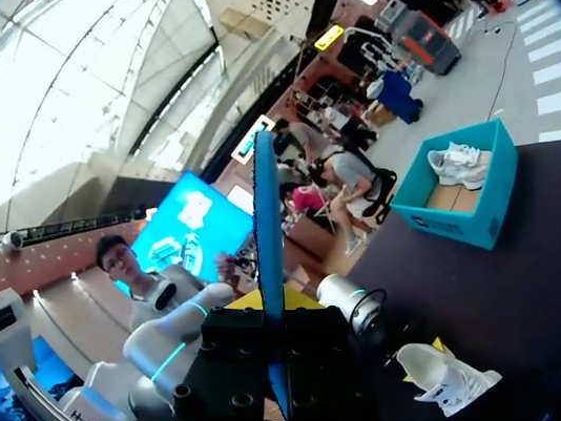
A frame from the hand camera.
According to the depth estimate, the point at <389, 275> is 2 ft from the camera.
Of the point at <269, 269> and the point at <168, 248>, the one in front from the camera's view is the point at <269, 269>.
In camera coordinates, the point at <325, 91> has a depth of 20 ft.
